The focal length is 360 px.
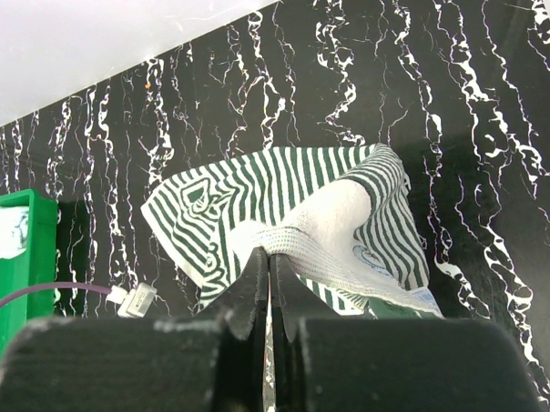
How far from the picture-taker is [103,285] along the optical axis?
63.4cm

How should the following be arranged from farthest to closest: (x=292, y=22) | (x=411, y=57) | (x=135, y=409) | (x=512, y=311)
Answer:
1. (x=292, y=22)
2. (x=411, y=57)
3. (x=512, y=311)
4. (x=135, y=409)

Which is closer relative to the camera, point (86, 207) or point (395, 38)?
point (395, 38)

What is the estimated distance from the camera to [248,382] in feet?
0.186

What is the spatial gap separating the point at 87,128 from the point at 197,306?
437mm

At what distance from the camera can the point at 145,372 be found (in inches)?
1.22

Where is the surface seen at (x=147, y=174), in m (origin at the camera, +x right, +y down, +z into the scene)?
(-0.229, -0.057, 0.637)

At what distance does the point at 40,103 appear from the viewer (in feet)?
2.529

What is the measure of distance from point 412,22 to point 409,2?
3.2 cm

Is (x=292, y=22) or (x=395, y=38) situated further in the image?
(x=292, y=22)

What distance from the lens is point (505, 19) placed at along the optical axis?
0.452m

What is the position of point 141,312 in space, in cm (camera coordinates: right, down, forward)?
(-16.9, 13.5, 44.8)

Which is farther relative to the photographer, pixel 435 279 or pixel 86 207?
pixel 86 207

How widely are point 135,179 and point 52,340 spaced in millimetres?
658

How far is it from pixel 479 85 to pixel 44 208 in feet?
2.469

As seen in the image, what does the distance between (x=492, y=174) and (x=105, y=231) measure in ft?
2.047

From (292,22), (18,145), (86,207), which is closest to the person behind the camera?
(292,22)

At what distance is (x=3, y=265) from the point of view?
745 mm

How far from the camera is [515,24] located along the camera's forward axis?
1.467 feet

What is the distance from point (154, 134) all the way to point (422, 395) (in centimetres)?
67.4

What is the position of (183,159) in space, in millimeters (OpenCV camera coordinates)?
(-157, -79, 611)

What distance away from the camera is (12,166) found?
31.21 inches

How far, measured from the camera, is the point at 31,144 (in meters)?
0.780
